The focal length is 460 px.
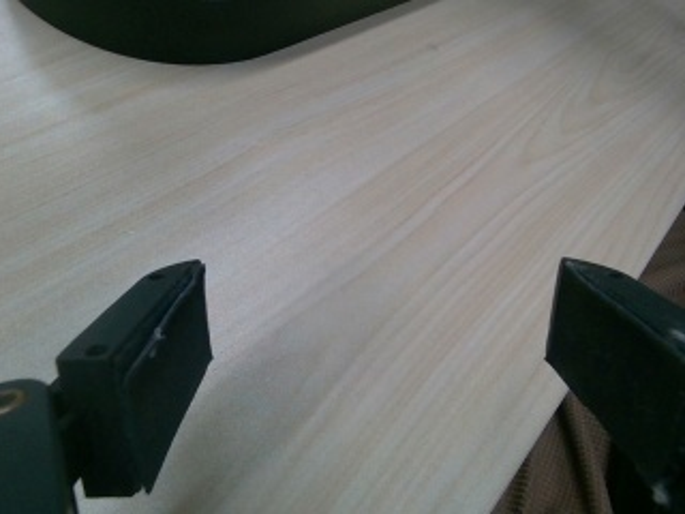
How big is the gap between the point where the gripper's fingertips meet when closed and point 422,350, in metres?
0.055

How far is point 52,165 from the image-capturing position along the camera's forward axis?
153mm

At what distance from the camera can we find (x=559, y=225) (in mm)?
207

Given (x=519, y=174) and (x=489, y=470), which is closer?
(x=489, y=470)

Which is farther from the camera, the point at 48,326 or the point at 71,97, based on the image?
the point at 71,97

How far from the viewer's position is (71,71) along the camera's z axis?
0.174 meters

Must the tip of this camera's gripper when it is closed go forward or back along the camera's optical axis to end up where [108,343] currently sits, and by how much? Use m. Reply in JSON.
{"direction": "back", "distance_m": 0.046}

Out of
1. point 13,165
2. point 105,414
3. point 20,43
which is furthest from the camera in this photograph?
point 20,43

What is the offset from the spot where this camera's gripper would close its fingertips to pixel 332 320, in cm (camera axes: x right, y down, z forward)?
(-1.1, 1.4, 4.1)

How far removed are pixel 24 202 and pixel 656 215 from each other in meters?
0.269

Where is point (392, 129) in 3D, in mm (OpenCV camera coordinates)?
(22, -57, 208)

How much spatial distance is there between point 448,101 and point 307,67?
7.1 centimetres

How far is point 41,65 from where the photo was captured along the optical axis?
172mm

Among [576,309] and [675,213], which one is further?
[675,213]

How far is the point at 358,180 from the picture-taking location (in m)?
0.187

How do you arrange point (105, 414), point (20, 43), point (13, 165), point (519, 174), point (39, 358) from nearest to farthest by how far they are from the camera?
point (105, 414)
point (39, 358)
point (13, 165)
point (20, 43)
point (519, 174)

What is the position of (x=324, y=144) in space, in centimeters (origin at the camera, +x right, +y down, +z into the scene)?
(-0.8, -4.7, 19.2)

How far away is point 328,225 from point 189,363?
0.093 m

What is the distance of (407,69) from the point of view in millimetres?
233

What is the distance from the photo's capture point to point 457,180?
0.203m

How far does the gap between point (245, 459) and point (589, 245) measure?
0.168 m

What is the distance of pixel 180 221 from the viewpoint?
0.156 m

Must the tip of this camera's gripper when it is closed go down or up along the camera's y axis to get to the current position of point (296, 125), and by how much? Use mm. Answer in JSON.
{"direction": "up", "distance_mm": 61}

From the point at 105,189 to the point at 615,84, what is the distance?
0.289 m

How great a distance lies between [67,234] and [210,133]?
6.4cm

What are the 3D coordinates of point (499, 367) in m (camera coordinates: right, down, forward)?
(0.055, 0.038, 0.163)

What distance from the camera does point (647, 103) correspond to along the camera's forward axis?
0.924 feet
